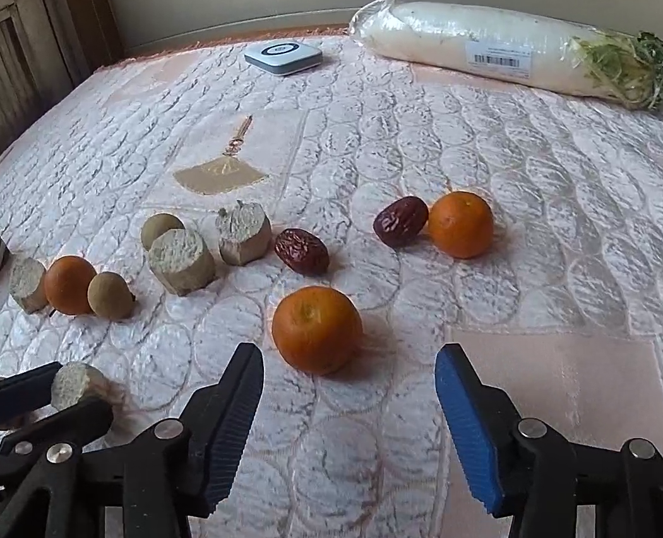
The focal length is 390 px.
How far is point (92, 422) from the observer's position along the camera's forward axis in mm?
128

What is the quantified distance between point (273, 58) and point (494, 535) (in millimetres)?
419

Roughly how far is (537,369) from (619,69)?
280mm

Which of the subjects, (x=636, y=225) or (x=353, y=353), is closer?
(x=353, y=353)

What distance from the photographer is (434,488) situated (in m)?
0.115

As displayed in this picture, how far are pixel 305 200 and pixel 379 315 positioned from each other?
90 millimetres

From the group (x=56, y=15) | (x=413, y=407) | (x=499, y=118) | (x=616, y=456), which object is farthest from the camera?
(x=56, y=15)

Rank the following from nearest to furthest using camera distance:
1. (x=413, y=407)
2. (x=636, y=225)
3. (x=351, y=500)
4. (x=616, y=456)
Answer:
1. (x=616, y=456)
2. (x=351, y=500)
3. (x=413, y=407)
4. (x=636, y=225)

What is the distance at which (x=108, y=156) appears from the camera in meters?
0.299

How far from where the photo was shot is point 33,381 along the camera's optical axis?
130 mm

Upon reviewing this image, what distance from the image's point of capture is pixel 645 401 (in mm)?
116

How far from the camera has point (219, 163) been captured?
0.263 metres

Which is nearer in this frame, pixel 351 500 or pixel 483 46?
pixel 351 500

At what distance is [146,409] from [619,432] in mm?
194

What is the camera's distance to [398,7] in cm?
30.9

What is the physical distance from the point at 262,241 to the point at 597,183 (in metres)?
0.211

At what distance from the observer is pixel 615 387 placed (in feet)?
0.406

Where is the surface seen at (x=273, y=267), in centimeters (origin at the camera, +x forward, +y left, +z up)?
(19.2, 2.9, 0.1)

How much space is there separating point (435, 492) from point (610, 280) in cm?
13.2

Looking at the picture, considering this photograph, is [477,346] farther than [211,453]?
Yes

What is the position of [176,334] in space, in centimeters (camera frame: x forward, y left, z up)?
(17.0, 7.2, -3.1)

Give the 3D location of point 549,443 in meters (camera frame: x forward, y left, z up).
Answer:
(0.068, -0.046, -0.038)

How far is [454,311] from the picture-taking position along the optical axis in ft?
0.534
